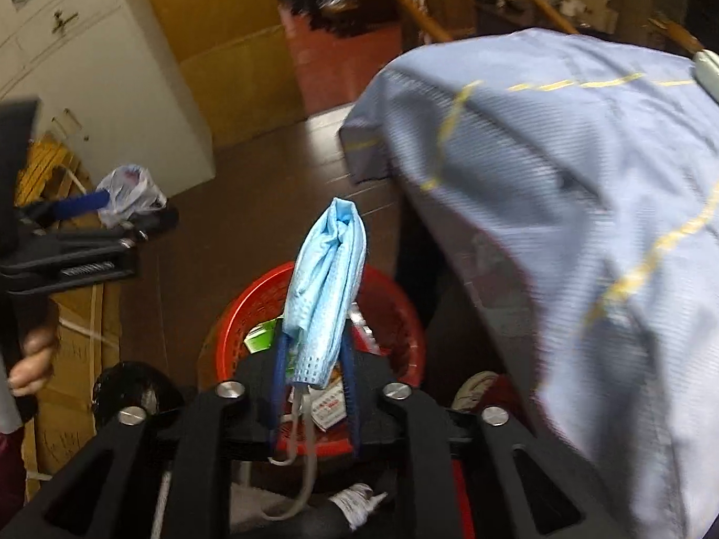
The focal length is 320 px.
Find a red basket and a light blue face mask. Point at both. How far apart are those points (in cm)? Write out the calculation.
Red basket: pixel (390, 315), depth ≈ 33.9 cm
Light blue face mask: pixel (330, 261), depth ≈ 11.1 cm
Difference in the image plane ≈ 10.5 cm
Depth difference = 33.9 - 11.1 = 22.8 cm
Total distance = √(difference in the image plane² + depth difference²) = √(10.5² + 22.8²) = 25.1 cm
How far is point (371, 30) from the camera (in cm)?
244.1
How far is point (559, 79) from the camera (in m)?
0.18
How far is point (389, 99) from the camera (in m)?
0.21
